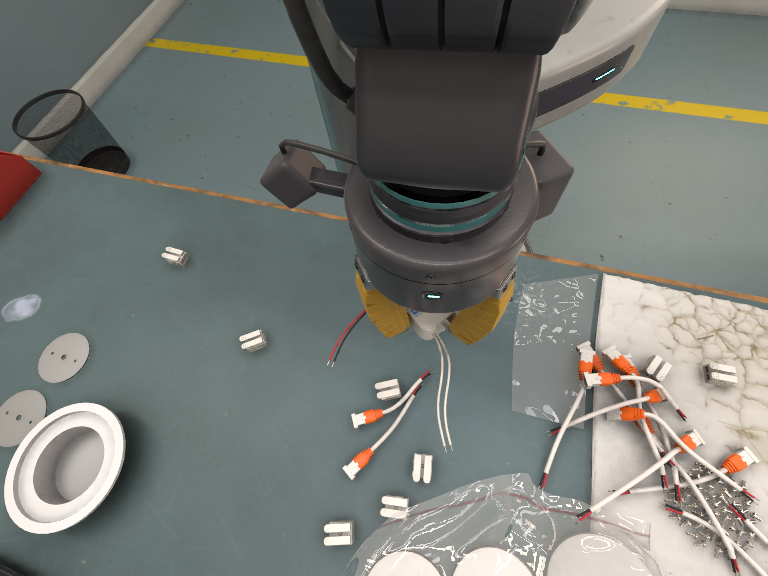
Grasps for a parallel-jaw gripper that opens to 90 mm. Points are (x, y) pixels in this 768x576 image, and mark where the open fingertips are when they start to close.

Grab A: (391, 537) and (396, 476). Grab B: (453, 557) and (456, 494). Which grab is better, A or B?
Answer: A

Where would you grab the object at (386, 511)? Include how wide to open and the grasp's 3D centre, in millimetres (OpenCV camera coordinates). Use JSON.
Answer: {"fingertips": [[392, 531], [397, 482]], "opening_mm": 39, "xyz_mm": [10, 195, 337]}

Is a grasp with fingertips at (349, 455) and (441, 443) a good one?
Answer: No

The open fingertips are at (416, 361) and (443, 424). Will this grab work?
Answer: No

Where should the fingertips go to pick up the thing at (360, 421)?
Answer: [[378, 375], [403, 441]]

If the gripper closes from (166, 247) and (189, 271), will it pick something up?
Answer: Yes

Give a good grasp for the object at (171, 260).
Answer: [[169, 272], [184, 246]]

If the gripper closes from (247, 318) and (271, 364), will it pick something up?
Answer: Yes

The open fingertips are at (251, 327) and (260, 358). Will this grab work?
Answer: Yes

